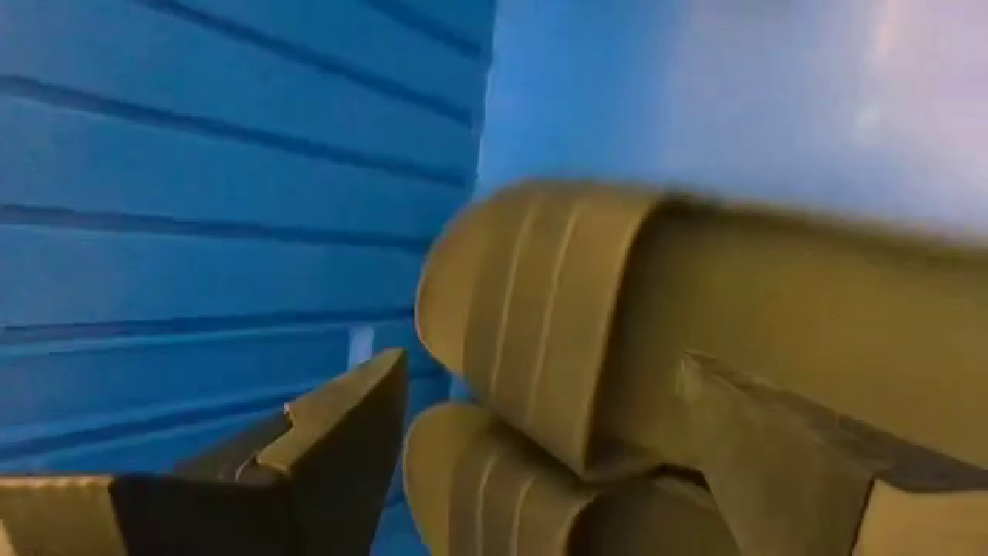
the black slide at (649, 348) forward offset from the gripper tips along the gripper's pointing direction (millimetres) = 45
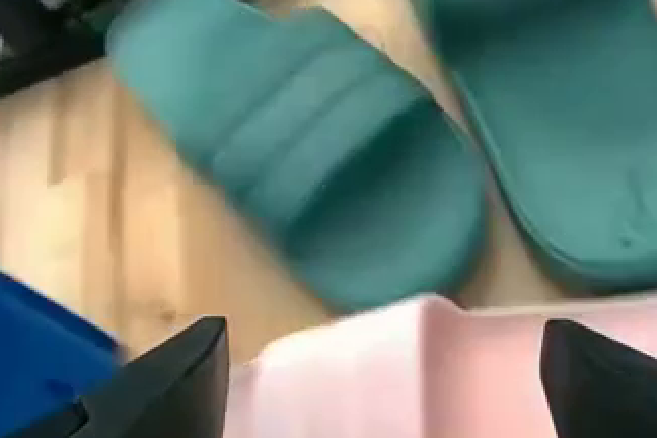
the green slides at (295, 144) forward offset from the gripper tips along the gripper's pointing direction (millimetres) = 191
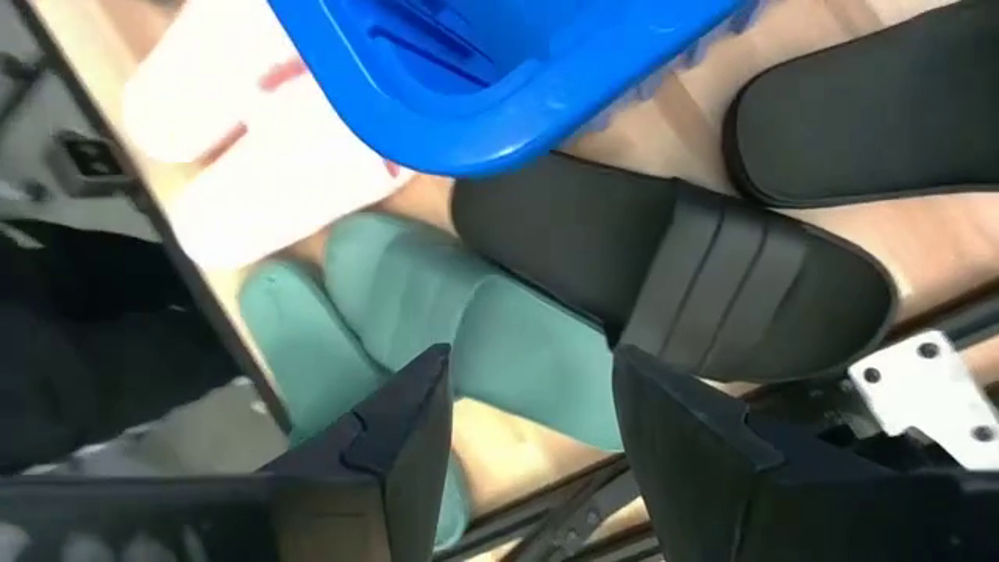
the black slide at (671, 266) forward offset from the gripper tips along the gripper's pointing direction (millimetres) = 161
